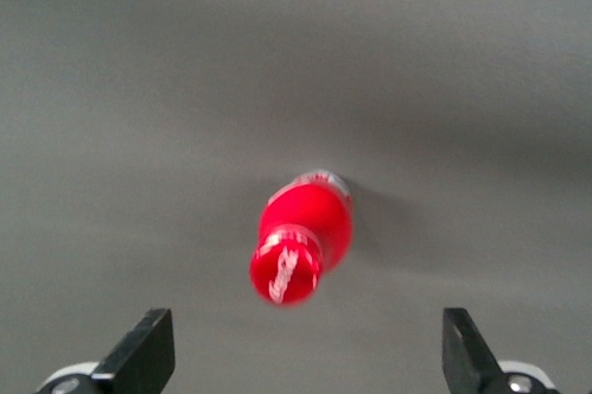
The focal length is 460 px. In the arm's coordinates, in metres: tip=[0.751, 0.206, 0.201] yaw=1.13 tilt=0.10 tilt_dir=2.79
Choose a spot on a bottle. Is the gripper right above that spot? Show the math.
Bottle: at (299, 236)
Where the gripper would land: (309, 286)
Gap right in the image ≈ -0.004 m
Gap up in the image ≈ 0.019 m
Image right, in the arm's axes = (cos(yaw), sin(yaw)) = (cos(1.13), sin(1.13)) = (0.427, 0.904)
Image up, in the arm's axes = (-sin(yaw), cos(yaw)) = (-0.904, 0.427)
Move = gap right × image right + gap up × image up = -0.004 × (0.427, 0.904) + 0.019 × (-0.904, 0.427) = (-0.019, 0.004) m
Goal = tip + move = (0.751, 0.206) + (-0.019, 0.004) = (0.732, 0.210) m
Distance to move = √((-0.019)² + 0.004²) = 0.019 m
Lined up (within 0.02 m)? 0.019 < 0.02, so yes
